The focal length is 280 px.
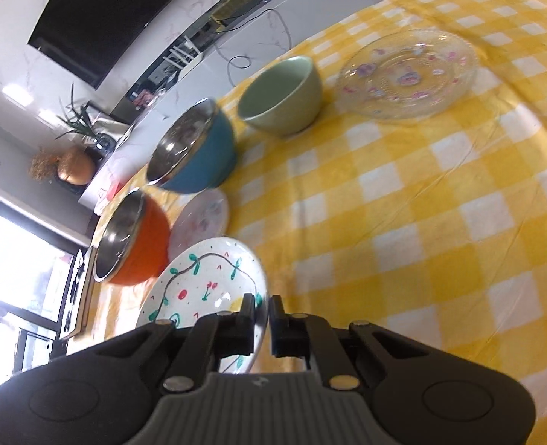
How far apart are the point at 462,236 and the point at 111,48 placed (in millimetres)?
1867

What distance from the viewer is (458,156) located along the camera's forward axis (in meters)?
0.172

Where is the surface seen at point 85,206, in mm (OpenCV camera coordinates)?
(-1701, -166, 2155)

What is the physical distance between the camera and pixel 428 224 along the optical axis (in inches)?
6.62

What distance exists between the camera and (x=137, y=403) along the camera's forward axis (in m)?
0.044

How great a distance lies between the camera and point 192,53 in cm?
140.3

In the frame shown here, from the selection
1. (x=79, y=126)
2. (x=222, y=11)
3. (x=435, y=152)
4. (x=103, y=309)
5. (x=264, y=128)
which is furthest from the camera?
(x=79, y=126)

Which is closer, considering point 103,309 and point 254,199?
point 254,199

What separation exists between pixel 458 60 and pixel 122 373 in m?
0.332

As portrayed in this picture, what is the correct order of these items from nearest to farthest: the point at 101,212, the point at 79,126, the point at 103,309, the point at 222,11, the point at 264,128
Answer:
the point at 264,128
the point at 103,309
the point at 222,11
the point at 79,126
the point at 101,212

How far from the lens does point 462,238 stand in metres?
0.149

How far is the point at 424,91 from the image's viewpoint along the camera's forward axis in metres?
0.215

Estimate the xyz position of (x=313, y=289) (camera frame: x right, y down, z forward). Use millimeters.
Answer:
(30, 49, 202)

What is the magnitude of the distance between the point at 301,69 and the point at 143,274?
302mm

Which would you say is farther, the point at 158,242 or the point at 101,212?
the point at 101,212

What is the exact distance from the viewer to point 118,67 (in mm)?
1440

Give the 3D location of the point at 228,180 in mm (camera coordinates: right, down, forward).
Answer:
(-55, -52, 342)

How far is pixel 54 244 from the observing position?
2.049 metres

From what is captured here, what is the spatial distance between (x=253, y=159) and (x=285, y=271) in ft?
0.517

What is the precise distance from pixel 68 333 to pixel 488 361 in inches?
27.12

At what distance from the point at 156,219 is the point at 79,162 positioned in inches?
85.21

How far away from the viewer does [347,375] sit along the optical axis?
0.058m

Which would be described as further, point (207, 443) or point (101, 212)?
point (101, 212)
